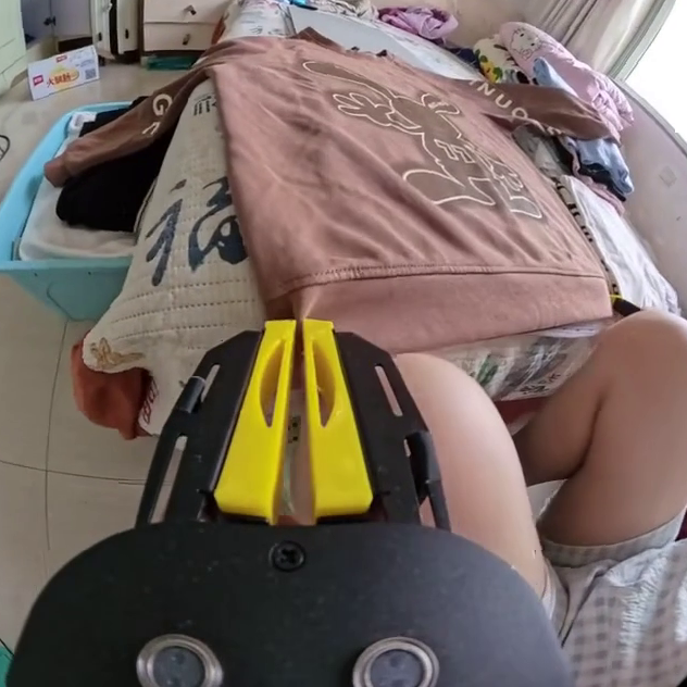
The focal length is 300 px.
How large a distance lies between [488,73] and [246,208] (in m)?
2.193

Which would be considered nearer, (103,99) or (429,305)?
(429,305)

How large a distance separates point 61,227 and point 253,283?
1.869 ft

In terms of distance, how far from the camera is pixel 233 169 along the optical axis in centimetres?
23.3

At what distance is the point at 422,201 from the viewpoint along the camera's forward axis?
29.4 cm

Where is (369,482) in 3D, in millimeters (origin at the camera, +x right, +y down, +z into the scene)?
(7, 33, 69)

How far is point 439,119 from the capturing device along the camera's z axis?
496 mm

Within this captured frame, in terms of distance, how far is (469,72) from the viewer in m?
1.224

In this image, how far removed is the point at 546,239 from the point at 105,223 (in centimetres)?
77.8

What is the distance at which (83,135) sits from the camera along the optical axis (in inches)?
18.01

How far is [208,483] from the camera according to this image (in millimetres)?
62

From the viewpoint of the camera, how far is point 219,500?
0.198ft

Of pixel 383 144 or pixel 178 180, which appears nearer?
pixel 178 180

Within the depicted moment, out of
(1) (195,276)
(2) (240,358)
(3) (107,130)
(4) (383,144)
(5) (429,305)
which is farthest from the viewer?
(3) (107,130)

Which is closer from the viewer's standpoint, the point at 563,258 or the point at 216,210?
the point at 216,210

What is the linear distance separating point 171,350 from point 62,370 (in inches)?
23.64

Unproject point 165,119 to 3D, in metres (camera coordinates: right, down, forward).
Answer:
(-0.327, -0.427, 0.414)

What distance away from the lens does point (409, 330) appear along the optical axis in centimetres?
26.4

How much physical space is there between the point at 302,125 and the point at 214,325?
0.281 m

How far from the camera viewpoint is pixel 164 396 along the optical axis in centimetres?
28.1

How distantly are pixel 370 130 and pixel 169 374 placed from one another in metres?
0.390

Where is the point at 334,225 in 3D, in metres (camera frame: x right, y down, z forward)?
(-0.006, -0.098, 0.243)

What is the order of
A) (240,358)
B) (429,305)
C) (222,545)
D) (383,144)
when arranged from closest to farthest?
(222,545), (240,358), (429,305), (383,144)
